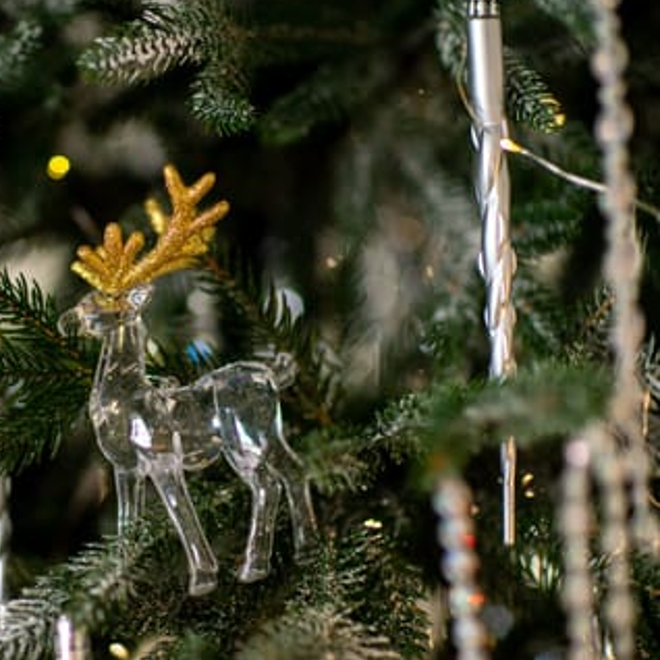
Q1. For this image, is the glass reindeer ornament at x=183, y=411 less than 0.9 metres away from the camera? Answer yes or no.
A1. yes

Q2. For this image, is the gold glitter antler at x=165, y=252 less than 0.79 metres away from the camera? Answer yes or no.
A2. yes

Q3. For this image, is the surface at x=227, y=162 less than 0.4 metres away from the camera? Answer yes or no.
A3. no

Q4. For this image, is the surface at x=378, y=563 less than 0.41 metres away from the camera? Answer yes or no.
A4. no

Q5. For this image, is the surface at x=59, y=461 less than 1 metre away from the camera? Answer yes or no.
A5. yes

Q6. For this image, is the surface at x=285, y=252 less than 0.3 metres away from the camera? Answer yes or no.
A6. no

